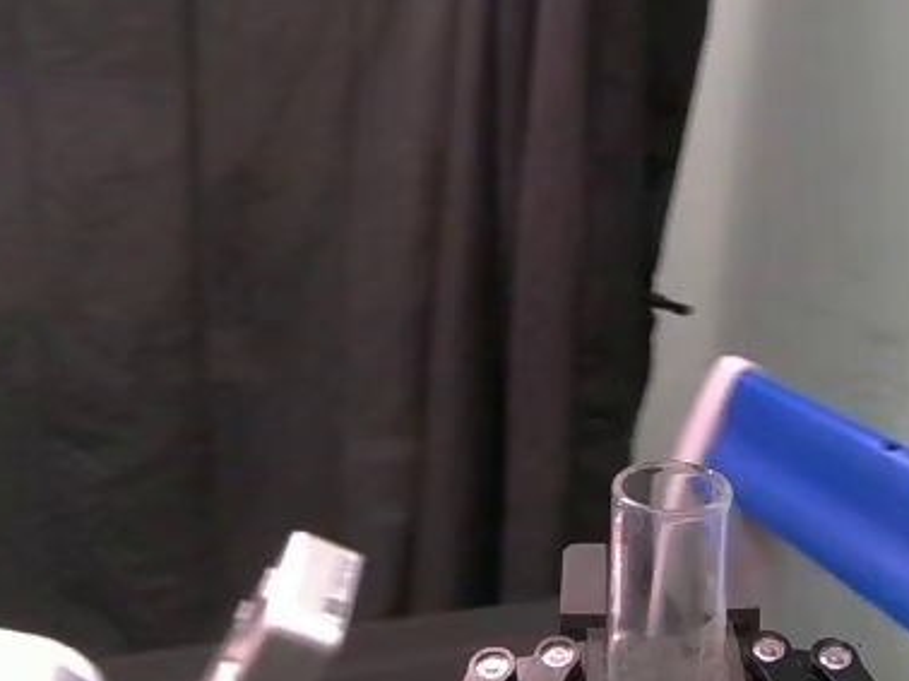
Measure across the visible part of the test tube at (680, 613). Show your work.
Actual span ≈ 1.7 cm
Endpoints: (609, 611), (725, 615)
Apparent span = √((725 − 609)² + (615 − 611)²) = 116 px
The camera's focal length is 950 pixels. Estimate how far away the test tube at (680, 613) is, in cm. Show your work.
Distance = focal length × actual span / apparent span = 950 × 1.7 / 116 = 13.9 cm
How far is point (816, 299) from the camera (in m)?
1.114
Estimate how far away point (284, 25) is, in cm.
111.0
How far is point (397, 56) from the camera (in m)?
1.118
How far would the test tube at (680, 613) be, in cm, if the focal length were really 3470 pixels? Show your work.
Distance = focal length × actual span / apparent span = 3470 × 1.7 / 116 = 50.9 cm
